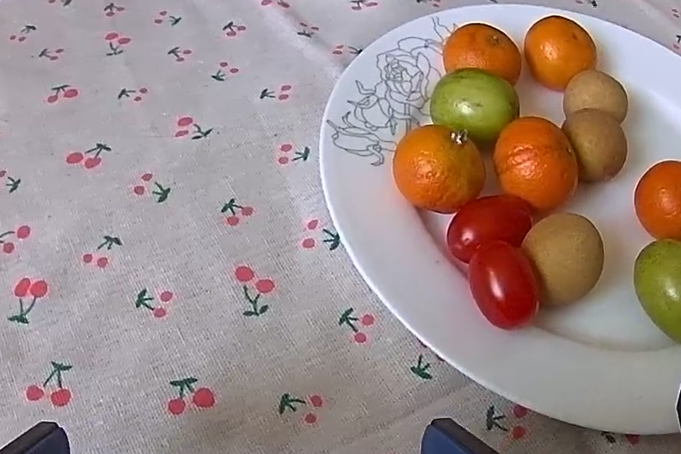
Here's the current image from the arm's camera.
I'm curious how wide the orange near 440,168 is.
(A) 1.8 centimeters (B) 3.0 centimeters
(B) 3.0 centimeters
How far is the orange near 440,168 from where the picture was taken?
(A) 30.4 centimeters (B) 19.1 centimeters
(B) 19.1 centimeters
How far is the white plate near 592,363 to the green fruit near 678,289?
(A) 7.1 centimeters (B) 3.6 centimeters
(B) 3.6 centimeters
